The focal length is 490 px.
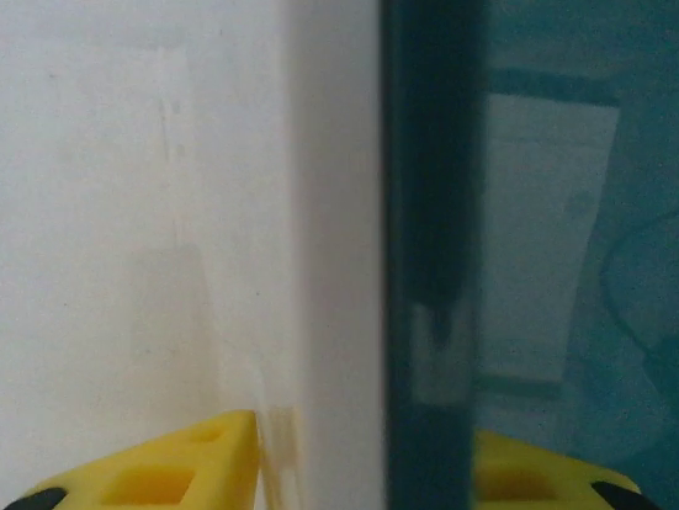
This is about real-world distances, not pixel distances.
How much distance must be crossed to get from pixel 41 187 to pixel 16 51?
0.022m

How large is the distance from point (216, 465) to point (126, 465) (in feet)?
0.043

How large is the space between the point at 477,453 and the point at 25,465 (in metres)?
0.086

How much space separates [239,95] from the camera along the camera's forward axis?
0.085 metres

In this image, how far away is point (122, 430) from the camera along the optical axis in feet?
0.312

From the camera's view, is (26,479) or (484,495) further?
(26,479)

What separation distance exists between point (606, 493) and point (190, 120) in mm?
84

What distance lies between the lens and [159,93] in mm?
82

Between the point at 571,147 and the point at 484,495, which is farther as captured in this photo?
the point at 571,147

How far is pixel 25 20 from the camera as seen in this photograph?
0.247ft

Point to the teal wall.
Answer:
(430, 265)

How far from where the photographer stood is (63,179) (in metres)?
0.082

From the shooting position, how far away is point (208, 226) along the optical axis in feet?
0.294

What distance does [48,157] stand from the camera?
0.081m

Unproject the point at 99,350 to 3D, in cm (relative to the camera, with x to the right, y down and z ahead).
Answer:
(-4.6, 1.8, 9.0)

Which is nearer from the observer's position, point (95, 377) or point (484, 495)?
point (484, 495)

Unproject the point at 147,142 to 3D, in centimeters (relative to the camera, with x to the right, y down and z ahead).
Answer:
(-3.4, -2.0, 8.4)

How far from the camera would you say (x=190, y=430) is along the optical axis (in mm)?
79
